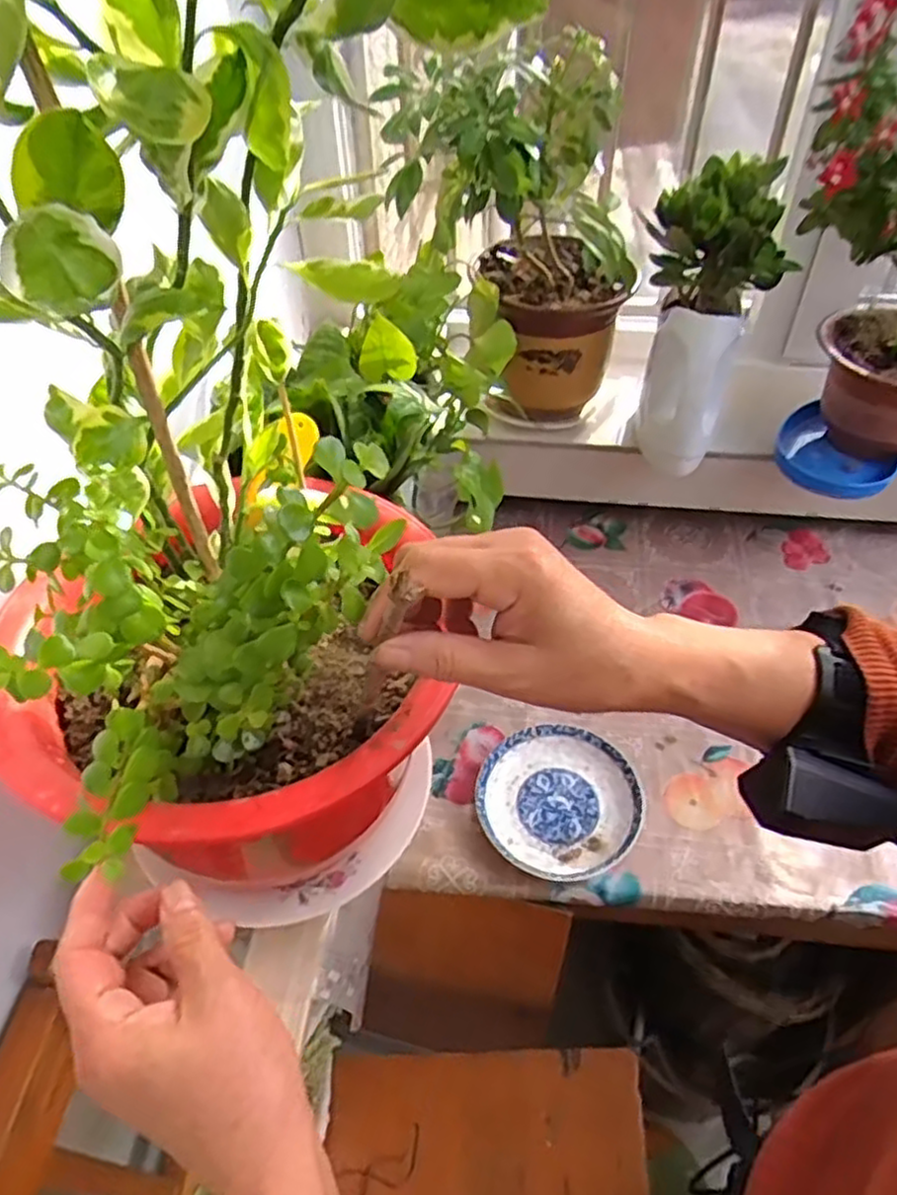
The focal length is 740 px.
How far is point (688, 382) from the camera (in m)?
0.800
